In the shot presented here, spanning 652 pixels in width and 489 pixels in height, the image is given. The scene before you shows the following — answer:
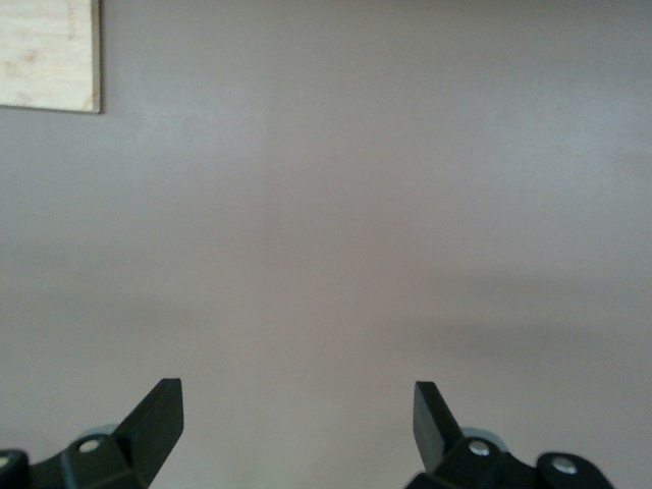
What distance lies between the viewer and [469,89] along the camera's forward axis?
1.701 feet

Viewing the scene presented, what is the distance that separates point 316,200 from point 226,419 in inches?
14.49

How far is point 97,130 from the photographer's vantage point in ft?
1.79

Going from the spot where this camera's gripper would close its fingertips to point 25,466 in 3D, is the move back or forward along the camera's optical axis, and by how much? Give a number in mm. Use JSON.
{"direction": "back", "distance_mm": 62}

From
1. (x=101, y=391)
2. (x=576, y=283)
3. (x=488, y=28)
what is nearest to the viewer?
(x=488, y=28)

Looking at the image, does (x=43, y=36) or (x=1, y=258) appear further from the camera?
(x=1, y=258)

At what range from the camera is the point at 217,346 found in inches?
23.32

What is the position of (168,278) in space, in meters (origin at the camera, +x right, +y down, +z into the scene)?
(-0.235, 0.048, 0.578)

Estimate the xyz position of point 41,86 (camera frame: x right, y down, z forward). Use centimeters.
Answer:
(-39.0, -21.8, 53.1)

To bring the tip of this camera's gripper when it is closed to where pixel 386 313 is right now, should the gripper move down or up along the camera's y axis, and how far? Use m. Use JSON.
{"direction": "down", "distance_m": 0.038}

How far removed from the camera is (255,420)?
2.001 ft

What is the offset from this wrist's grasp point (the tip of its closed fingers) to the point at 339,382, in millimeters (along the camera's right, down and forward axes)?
(28, 146, 430)

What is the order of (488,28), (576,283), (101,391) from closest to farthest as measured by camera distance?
1. (488,28)
2. (576,283)
3. (101,391)

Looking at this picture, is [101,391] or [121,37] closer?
[121,37]

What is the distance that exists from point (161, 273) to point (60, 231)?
0.16 metres

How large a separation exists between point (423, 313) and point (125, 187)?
1.518 ft

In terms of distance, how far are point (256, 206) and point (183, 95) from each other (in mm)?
179

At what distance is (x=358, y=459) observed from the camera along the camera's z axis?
2.016 feet

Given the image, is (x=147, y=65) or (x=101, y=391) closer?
(x=147, y=65)

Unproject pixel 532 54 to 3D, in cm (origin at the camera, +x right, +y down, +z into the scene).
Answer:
(26.5, -25.0, 50.8)

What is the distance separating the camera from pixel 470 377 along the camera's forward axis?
58.5 cm

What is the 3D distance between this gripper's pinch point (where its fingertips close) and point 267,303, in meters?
0.42

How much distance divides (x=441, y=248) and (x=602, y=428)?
14.75 inches

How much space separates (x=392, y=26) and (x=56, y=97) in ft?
1.52

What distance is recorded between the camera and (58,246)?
57.6 cm

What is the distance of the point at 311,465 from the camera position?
0.62 meters

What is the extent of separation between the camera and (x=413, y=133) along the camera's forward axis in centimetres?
53.1
